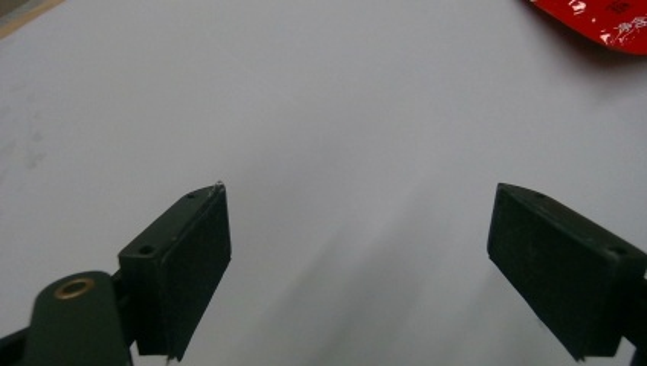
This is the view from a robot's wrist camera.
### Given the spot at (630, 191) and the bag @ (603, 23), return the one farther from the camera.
the bag @ (603, 23)

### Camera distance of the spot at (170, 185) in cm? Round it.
around 18 cm

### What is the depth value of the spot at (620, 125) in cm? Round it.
around 15 cm

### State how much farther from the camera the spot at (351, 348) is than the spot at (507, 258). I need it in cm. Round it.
around 4 cm

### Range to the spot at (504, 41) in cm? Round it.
around 18 cm

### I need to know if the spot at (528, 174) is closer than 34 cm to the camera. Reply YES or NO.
YES

